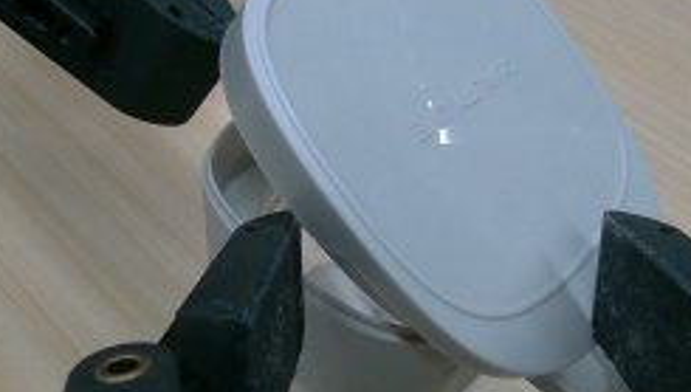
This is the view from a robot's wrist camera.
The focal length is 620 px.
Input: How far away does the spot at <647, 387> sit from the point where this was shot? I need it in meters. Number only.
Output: 0.078
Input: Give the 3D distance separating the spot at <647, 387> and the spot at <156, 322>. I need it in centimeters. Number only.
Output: 18.1
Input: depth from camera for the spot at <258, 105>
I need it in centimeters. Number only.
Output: 10.3
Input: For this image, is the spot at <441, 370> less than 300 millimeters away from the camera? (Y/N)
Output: Y
